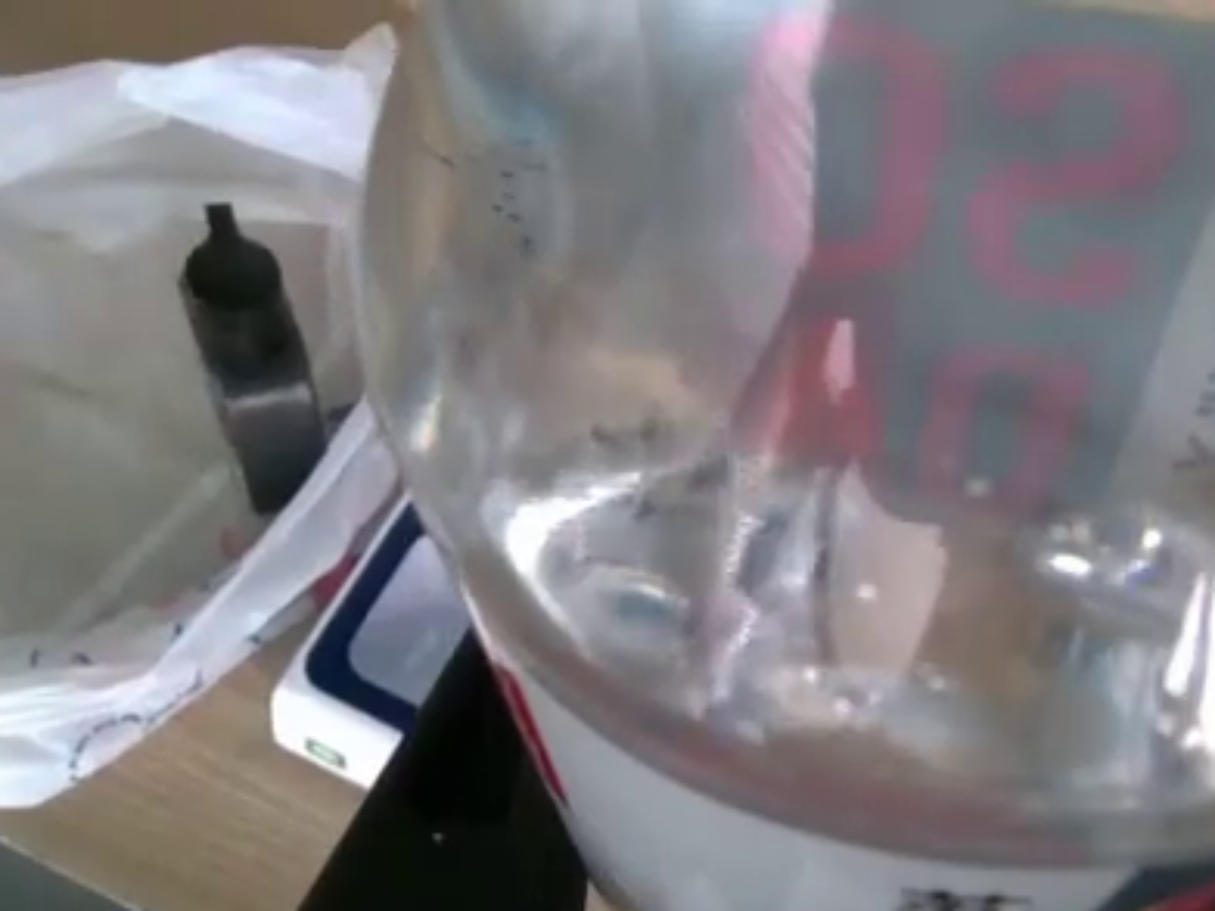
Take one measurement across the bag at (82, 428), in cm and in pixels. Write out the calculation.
Physical size ≈ 28.4 cm
Endpoints: (82, 66), (82, 775)
Apparent size = 775 - 66 = 709 px
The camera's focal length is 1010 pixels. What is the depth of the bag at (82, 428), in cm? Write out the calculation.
Depth = focal length × physical size / apparent size = 1010 × 28.4 / 709 = 40.5 cm
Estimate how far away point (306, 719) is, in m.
0.388
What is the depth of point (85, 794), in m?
0.393
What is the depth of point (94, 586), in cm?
42.6
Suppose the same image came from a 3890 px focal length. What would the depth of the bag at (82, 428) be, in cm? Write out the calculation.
Depth = focal length × physical size / apparent size = 3890 × 28.4 / 709 = 155.8 cm
